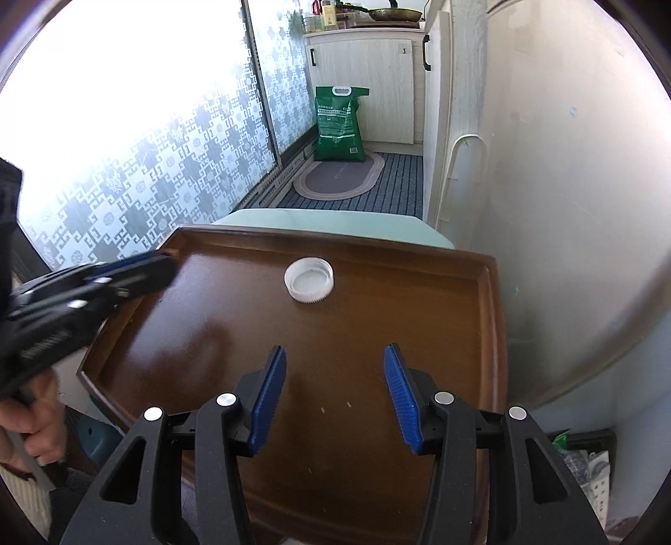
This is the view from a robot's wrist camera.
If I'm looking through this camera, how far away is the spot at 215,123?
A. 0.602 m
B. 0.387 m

A

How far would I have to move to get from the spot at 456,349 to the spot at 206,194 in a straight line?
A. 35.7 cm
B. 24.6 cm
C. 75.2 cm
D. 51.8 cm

C

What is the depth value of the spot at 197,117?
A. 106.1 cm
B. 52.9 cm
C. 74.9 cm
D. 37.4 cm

B

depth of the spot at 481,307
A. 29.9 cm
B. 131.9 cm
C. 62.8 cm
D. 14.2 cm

D

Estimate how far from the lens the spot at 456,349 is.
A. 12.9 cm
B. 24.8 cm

A

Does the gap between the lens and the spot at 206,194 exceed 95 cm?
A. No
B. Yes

A

